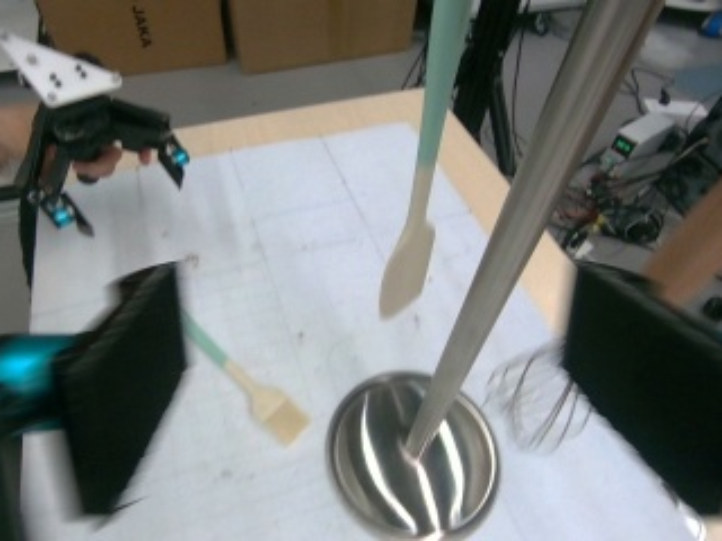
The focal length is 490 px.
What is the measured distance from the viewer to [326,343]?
481mm

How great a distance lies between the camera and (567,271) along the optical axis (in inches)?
22.51

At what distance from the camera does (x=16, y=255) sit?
49.60 inches

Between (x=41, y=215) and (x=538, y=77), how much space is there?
6.422 feet

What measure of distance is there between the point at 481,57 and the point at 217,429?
48.97 inches

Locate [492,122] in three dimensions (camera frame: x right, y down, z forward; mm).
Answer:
(393, -445, 1507)

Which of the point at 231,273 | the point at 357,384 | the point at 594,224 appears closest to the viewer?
the point at 357,384

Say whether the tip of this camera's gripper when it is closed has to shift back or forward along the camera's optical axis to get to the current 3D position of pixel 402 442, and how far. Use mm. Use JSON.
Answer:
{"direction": "forward", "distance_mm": 308}

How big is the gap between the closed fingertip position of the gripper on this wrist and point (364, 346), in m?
0.38

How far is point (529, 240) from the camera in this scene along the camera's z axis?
207 millimetres

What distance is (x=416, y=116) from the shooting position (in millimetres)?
738

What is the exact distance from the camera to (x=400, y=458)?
41.2 centimetres

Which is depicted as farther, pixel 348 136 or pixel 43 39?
pixel 43 39

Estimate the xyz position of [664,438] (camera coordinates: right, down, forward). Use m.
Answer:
(0.044, 0.025, 0.075)

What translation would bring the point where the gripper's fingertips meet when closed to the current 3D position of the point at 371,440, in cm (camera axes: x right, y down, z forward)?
(0.8, 13.9, 30.7)

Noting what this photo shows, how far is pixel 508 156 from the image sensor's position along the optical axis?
153.7 centimetres

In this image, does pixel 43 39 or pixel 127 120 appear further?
pixel 43 39

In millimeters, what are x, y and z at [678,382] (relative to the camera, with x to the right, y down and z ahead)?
(44, 16, 72)

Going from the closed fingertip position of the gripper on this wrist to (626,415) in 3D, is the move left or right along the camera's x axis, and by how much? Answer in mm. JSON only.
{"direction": "right", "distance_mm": 43}

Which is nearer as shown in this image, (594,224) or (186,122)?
(594,224)

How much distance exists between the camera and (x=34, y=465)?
1.269 ft

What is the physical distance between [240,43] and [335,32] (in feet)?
1.24

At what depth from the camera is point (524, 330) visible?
0.51 m

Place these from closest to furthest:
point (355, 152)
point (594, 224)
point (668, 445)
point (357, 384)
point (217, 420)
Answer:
point (668, 445) → point (217, 420) → point (357, 384) → point (355, 152) → point (594, 224)

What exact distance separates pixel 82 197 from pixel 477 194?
49.4 centimetres

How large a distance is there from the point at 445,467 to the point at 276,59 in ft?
6.05

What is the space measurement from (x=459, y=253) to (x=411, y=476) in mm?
259
